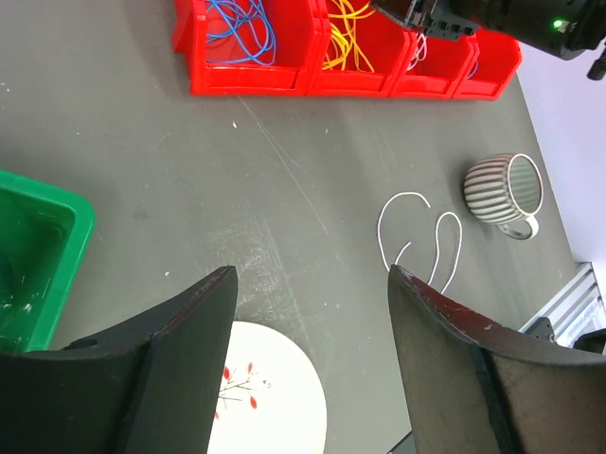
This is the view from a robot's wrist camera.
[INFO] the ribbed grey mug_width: 11.0 cm.
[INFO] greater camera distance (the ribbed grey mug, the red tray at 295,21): The ribbed grey mug.
